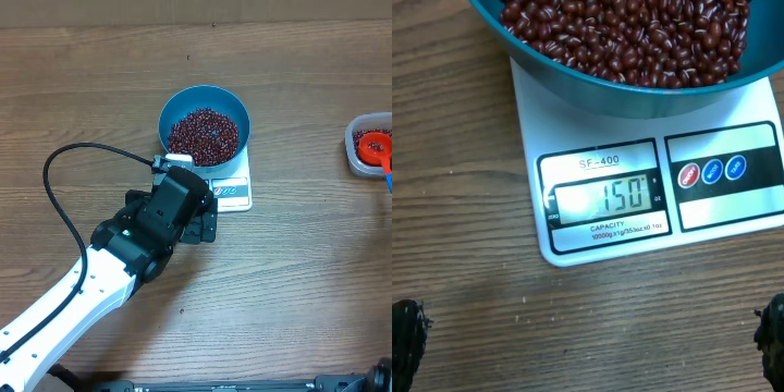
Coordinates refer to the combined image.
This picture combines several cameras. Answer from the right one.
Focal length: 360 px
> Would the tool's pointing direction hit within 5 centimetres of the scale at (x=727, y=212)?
No
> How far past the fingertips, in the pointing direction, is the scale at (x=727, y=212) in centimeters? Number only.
10.9
